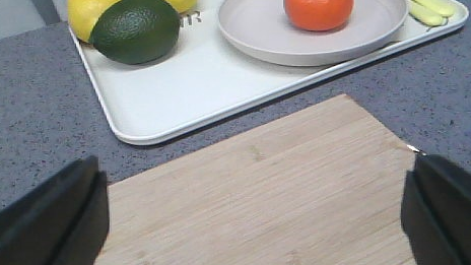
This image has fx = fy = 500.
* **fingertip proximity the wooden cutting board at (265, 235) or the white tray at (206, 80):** The wooden cutting board
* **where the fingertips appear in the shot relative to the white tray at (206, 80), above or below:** Below
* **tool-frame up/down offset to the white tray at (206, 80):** Down by 0.100 m
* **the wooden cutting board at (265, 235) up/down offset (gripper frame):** Down by 0.128 m
